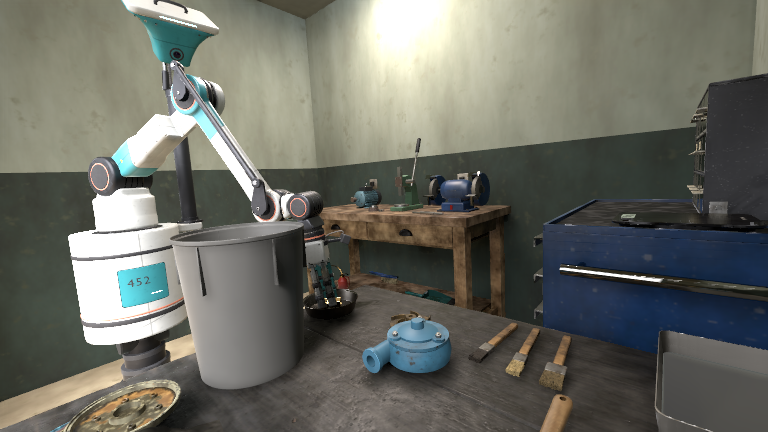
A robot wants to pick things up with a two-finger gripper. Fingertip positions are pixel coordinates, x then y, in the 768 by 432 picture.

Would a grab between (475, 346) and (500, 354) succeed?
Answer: Yes

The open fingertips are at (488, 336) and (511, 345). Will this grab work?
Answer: Yes

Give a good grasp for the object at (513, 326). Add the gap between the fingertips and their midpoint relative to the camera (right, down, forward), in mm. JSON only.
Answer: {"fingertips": [[485, 338], [509, 346]], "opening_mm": 53, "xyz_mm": [236, 263, 671]}

